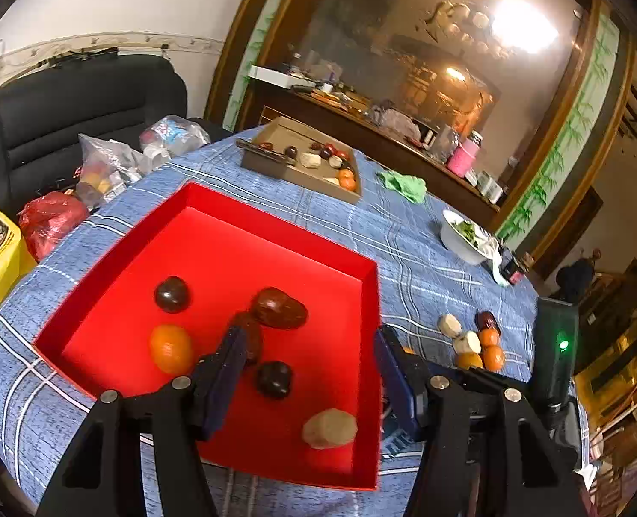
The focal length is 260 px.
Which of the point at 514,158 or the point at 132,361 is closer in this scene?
the point at 132,361

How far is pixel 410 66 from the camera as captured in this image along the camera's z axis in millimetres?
841

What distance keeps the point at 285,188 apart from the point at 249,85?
98.4 centimetres

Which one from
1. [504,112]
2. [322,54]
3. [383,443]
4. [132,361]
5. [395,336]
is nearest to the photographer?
[395,336]

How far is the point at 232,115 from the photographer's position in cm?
125.9

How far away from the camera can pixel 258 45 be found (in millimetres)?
1003

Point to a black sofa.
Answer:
(76, 115)

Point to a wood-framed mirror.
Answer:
[419,59]

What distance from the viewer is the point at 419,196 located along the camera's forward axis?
0.647 metres

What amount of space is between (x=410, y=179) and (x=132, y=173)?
78.2cm

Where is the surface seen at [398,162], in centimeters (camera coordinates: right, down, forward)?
(29.7, -35.4, 89.1)

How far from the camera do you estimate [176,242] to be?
0.232m

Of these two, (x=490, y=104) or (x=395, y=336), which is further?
(x=490, y=104)

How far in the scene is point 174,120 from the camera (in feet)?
2.422

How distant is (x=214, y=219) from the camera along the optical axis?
0.278 metres

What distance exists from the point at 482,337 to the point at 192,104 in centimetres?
166.8

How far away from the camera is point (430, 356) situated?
0.261m

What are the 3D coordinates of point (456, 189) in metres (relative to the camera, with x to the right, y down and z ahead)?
(0.517, -0.256, 0.863)

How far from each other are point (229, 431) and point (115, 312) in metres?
0.122
